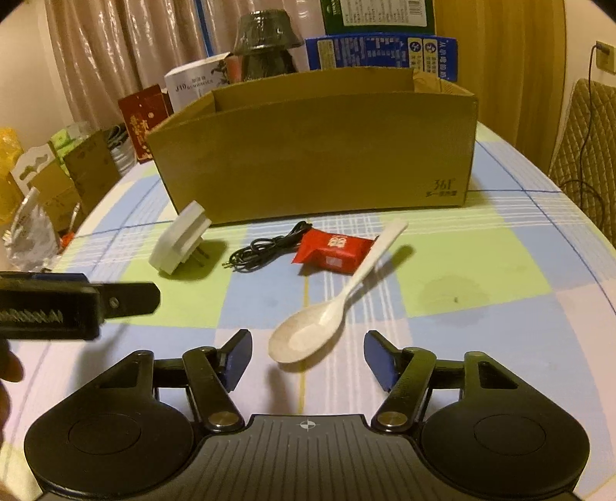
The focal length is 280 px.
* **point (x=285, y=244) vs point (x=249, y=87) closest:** point (x=285, y=244)
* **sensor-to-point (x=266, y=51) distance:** 39.8 centimetres
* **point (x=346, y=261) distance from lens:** 23.6 centimetres
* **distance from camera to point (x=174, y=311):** 24.0 centimetres
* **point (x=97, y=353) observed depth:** 21.2 centimetres
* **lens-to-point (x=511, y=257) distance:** 23.0 centimetres
